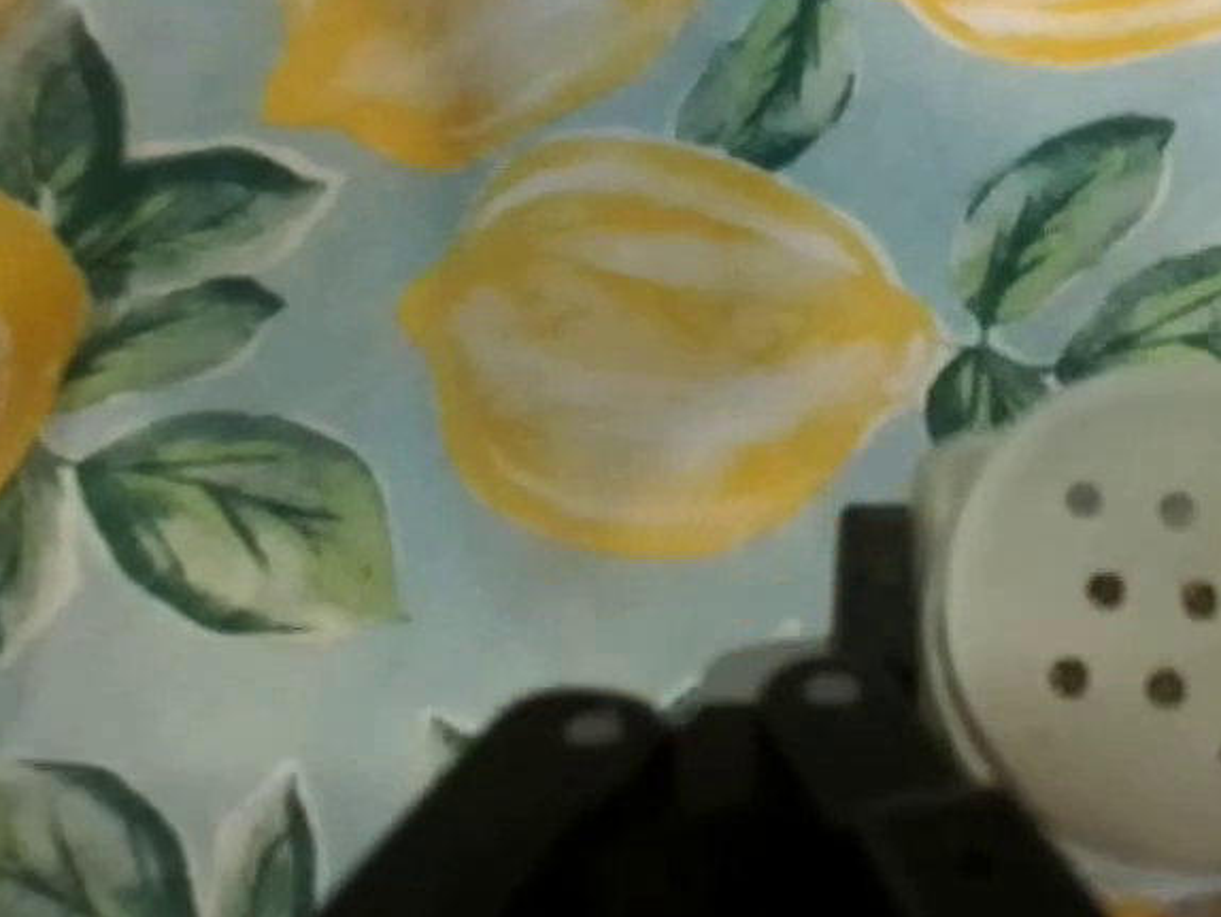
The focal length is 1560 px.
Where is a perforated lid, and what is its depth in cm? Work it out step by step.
Pixel: (1198, 615)
Opposite edges: (1195, 364), (1195, 869)
Size in the image = 869 - 364 = 505 px
Physical size ≈ 3.8 cm
Distance from the camera = focal length · physical size / size in the image = 1560 · 3.8 / 505 = 11.7 cm
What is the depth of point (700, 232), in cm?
25.0
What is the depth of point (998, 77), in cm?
25.0
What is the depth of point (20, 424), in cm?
25.5
